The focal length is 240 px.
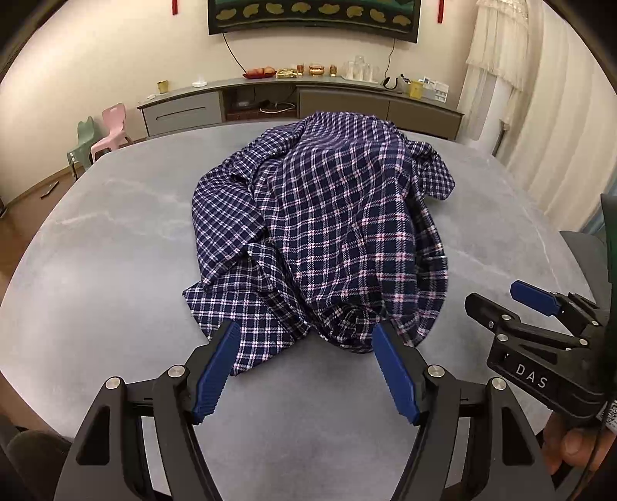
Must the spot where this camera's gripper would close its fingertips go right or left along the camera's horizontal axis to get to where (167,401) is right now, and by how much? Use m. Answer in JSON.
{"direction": "left", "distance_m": 0.043}

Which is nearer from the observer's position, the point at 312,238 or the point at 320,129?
the point at 312,238

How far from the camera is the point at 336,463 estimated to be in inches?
5.33

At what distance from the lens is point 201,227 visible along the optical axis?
255 millimetres

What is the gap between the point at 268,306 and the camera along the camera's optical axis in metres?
0.203

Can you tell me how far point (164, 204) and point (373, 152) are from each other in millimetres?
321

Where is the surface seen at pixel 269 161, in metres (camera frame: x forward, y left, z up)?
(0.252, 0.041, 0.115)

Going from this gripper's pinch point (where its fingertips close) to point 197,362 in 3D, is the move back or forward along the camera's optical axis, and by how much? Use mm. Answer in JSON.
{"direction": "back", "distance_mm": 54}

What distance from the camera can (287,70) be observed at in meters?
1.143

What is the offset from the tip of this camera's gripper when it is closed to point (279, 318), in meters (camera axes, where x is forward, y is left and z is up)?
(0.069, 0.022, -0.013)

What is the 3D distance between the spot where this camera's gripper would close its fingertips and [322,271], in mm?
49

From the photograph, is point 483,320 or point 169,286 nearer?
point 483,320

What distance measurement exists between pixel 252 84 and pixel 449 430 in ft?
5.188

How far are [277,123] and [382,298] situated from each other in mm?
549

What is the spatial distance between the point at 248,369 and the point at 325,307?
0.083 meters

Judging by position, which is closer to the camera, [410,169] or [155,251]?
[410,169]

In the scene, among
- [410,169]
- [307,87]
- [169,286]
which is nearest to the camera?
[410,169]

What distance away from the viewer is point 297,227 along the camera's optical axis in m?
0.193

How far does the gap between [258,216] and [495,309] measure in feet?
0.717

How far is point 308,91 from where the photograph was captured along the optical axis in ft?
3.778

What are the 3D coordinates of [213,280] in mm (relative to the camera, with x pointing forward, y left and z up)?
(212, 87, -17)

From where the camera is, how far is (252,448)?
0.142 metres

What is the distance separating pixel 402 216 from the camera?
0.124 metres

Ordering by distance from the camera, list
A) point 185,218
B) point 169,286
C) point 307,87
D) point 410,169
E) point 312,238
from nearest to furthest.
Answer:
point 410,169, point 312,238, point 169,286, point 185,218, point 307,87

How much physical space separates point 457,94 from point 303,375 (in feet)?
6.905

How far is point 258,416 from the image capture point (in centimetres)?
16.0

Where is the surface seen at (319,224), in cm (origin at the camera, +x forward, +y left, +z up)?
(18.0, -1.1, 2.9)
